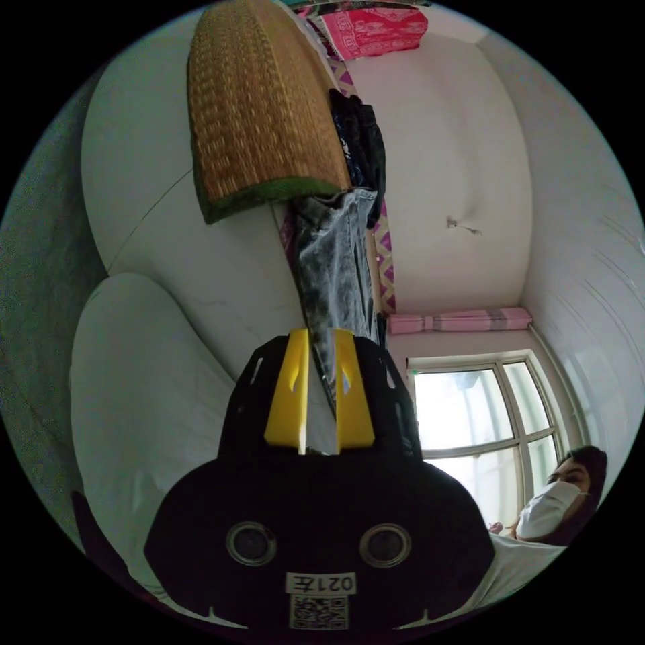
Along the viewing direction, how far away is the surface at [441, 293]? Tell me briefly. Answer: In camera coordinates, the surface at [441, 293] has a depth of 2.27 meters.
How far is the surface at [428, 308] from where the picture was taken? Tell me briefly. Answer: The camera is separated from the surface at [428, 308] by 2.46 meters.
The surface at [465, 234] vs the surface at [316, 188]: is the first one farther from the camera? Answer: yes
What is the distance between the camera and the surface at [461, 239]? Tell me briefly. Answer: Relative to the camera, the surface at [461, 239] sits at a depth of 1.76 meters.
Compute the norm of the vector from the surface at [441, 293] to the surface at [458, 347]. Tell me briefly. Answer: The surface at [458, 347] lies at a distance from the surface at [441, 293] of about 0.76 meters.
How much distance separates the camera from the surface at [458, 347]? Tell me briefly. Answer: The surface at [458, 347] lies at roughly 2.01 meters from the camera.
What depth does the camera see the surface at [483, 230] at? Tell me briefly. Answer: The estimated depth of the surface at [483, 230] from the camera is 1.59 meters.
